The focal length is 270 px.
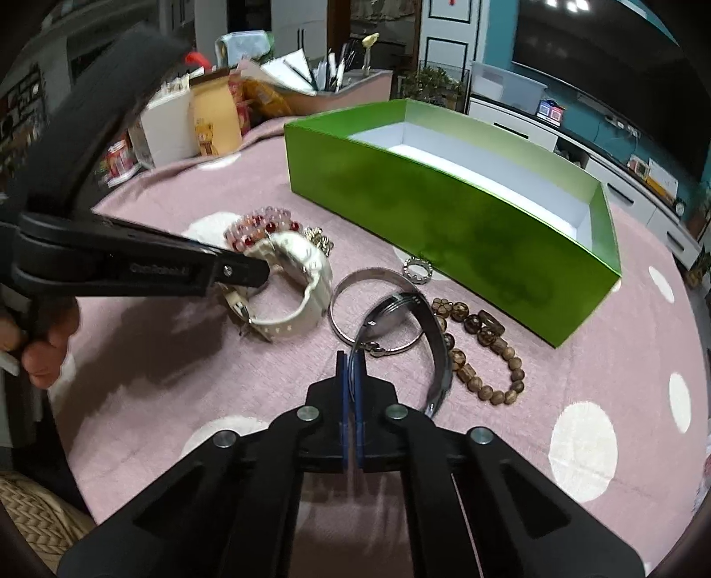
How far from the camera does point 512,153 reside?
25.4cm

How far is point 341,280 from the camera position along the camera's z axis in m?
0.178

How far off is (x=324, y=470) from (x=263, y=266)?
0.419 feet

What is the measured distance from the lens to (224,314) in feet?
0.539

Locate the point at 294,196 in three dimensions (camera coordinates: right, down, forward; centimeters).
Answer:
(-5.6, -9.1, 25.6)

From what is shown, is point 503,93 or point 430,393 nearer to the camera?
point 430,393

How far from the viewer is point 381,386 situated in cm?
9.7

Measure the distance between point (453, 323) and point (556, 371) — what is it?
0.082 m

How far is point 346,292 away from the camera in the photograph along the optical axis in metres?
0.178

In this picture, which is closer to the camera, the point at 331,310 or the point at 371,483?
the point at 371,483

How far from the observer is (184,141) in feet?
1.092

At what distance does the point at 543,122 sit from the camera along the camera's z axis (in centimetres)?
110.3

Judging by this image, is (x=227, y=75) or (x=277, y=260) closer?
(x=277, y=260)

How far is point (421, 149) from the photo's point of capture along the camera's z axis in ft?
1.115

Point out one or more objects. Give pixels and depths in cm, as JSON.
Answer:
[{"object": "dark watch", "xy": [399, 316], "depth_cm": 15.4}]

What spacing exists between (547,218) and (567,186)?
0.161 feet

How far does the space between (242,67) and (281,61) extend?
5.71 inches

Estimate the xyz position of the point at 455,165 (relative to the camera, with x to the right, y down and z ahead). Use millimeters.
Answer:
(136, -162, 315)
